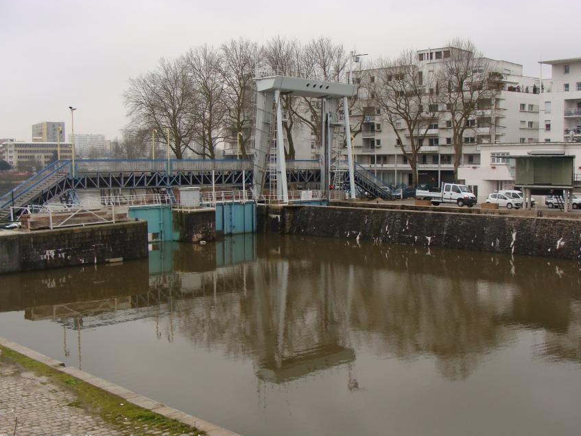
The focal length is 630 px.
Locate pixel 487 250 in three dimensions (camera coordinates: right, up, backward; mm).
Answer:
(10095, -1653, -32376)

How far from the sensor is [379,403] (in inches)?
511

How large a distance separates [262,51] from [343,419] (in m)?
46.2

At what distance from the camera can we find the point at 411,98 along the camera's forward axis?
5908 centimetres

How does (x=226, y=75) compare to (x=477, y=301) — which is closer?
(x=477, y=301)

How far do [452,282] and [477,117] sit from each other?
3404 cm

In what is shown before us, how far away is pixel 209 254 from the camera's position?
34.1m

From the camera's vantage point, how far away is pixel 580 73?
2170 inches

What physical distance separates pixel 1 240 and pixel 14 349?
1293 centimetres

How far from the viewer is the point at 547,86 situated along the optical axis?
224 feet

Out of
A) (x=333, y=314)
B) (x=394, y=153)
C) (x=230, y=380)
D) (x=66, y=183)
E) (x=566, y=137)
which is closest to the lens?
(x=230, y=380)

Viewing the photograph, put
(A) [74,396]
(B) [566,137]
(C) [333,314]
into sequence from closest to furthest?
(A) [74,396], (C) [333,314], (B) [566,137]

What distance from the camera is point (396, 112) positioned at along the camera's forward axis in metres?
60.2

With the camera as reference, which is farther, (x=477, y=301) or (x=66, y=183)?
(x=66, y=183)

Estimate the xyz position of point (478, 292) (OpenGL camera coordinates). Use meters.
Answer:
(7.00, -2.79, -23.52)

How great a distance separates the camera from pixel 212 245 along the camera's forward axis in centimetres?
3714

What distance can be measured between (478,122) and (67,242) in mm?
39971

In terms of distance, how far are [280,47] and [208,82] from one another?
273 inches

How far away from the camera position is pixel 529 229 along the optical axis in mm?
31061

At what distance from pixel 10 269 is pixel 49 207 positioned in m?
4.08

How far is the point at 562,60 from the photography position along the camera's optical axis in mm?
55395

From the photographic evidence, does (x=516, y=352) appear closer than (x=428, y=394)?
No

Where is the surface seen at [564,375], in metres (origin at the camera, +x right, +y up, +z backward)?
(6.39, -3.67, -14.70)
